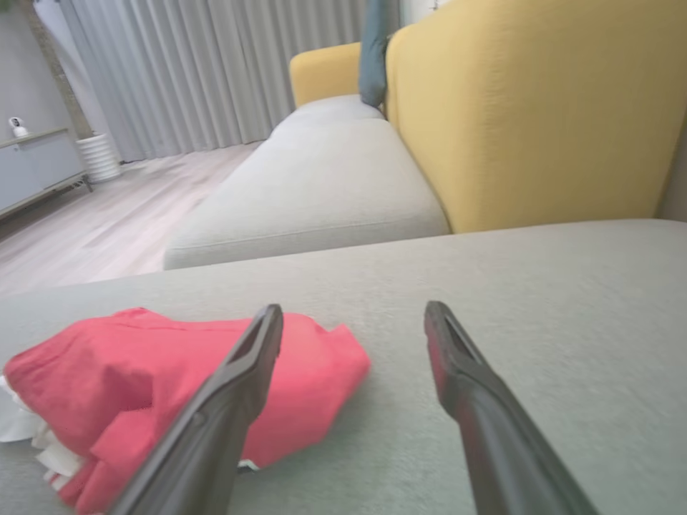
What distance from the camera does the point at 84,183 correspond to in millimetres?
3100

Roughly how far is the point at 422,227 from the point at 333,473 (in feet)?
1.637

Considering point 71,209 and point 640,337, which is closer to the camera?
point 640,337

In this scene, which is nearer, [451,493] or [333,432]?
[451,493]

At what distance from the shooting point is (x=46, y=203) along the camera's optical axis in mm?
2775

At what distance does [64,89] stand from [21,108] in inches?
14.14

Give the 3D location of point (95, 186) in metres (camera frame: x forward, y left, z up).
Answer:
(3.034, 2.103, 0.603)

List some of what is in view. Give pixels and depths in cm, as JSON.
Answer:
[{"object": "garment", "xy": [141, 372], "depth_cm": 17.7}, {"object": "wooden floor", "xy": [91, 228], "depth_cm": 201.7}, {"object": "yellow backrest", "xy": [535, 106], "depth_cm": 48.0}]

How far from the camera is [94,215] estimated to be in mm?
2226

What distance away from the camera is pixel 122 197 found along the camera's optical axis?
2.523 meters

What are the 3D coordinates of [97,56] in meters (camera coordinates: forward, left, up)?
(3.424, 2.323, 1.905)

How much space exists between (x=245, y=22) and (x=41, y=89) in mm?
1798

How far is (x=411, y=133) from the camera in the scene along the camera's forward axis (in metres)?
1.095

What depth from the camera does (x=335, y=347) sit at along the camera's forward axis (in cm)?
22.9

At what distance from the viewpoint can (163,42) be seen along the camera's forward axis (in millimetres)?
3374

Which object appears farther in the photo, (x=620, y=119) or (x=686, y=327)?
(x=620, y=119)

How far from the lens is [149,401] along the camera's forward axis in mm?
185

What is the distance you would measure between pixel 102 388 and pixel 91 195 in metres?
3.189
